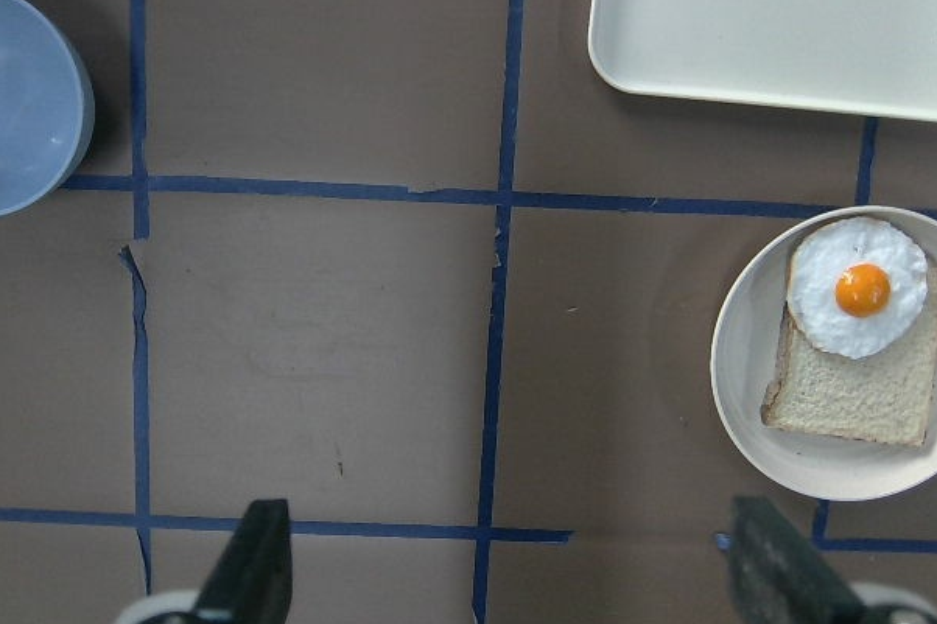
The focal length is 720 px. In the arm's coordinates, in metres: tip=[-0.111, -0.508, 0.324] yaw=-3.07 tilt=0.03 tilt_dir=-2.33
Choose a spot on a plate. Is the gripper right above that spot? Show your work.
Plate: pixel (819, 466)
Spot straight below the gripper: (458, 297)
Error right in the picture ≈ 0.250 m
Error up in the picture ≈ -0.123 m
Picture right, in the arm's axes = (cos(yaw), sin(yaw)) = (cos(-3.07), sin(-3.07)) = (-0.997, -0.072)
Picture up, in the arm's axes = (-sin(yaw), cos(yaw)) = (0.072, -0.997)
Move = error right × picture right + error up × picture up = 0.250 × (-0.997, -0.072) + (-0.123) × (0.072, -0.997) = (-0.258, 0.105) m
Goal = tip + move = (-0.111, -0.508) + (-0.258, 0.105) = (-0.369, -0.403) m
Distance to move = √((-0.258)² + 0.105²) = 0.279 m
Lined up (within 0.02 m)? 0.279 ≥ 0.02, so no
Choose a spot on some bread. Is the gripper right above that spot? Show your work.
Bread: pixel (873, 399)
Spot straight below the gripper: (458, 297)
Error right in the picture ≈ 0.279 m
Error up in the picture ≈ -0.073 m
Picture right, in the arm's axes = (cos(yaw), sin(yaw)) = (cos(-3.07), sin(-3.07)) = (-0.997, -0.072)
Picture up, in the arm's axes = (-sin(yaw), cos(yaw)) = (0.072, -0.997)
Move = error right × picture right + error up × picture up = 0.279 × (-0.997, -0.072) + (-0.073) × (0.072, -0.997) = (-0.283, 0.053) m
Goal = tip + move = (-0.111, -0.508) + (-0.283, 0.053) = (-0.394, -0.455) m
Distance to move = √((-0.283)² + 0.053²) = 0.288 m
Lined up (within 0.02 m)? 0.288 ≥ 0.02, so no
